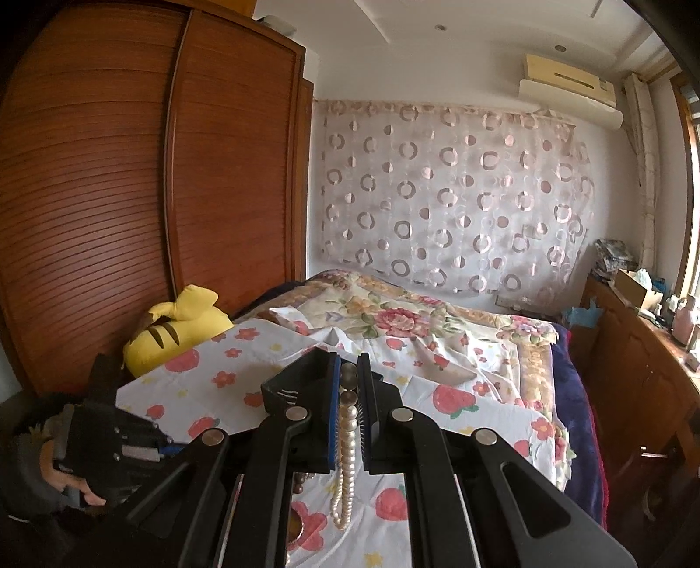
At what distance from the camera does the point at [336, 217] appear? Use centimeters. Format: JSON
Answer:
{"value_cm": 230}
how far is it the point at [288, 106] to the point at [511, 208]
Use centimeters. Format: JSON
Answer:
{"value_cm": 162}
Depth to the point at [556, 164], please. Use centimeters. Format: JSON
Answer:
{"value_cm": 135}
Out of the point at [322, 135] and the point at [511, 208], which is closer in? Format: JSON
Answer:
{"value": "point at [511, 208]"}
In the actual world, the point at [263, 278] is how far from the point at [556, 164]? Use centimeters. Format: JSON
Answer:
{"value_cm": 212}
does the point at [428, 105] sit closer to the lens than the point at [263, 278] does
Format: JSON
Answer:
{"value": false}
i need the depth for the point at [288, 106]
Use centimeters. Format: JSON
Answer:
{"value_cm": 111}
